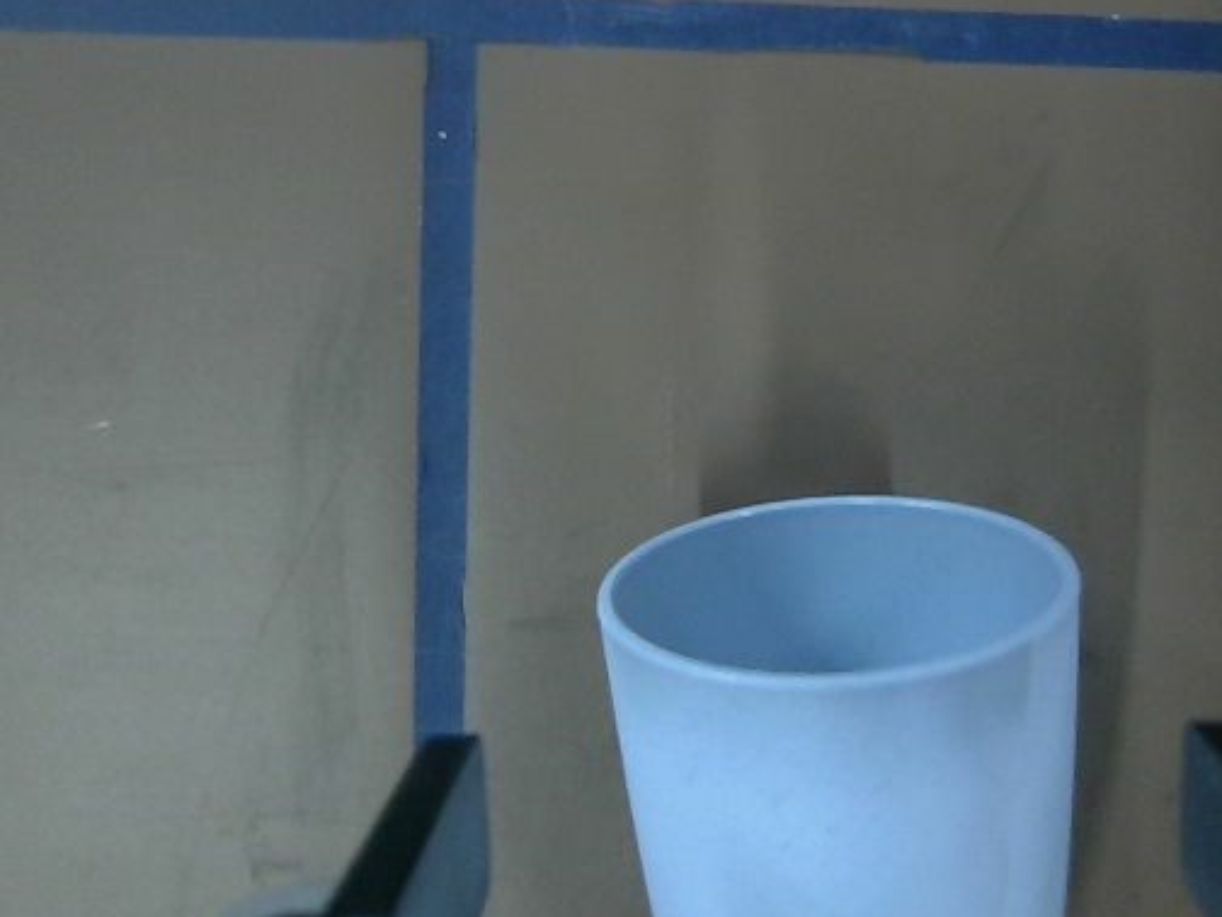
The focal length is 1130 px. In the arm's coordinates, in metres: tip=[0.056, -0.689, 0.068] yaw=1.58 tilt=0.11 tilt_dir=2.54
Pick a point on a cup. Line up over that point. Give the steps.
Cup: at (840, 733)
Going straight down, the gripper lands at: (825, 751)
Error right in the image ≈ 0.001 m
Error up in the image ≈ 0.005 m
Image right, in the arm's axes = (cos(yaw), sin(yaw)) = (cos(1.58), sin(1.58)) = (-0.009, 1.000)
Image up, in the arm's axes = (-sin(yaw), cos(yaw)) = (-1.000, -0.009)
Move = error right · image right + error up · image up = 0.001 · (-0.009, 1.000) + 0.005 · (-1.000, -0.009) = (-0.005, 0.001) m
New position = tip + move = (0.056, -0.689) + (-0.005, 0.001) = (0.051, -0.688) m
Distance to move = √((-0.005)² + 0.001²) = 0.005 m
Lined up before the move (within 0.02 m)? 0.005 < 0.02, so yes
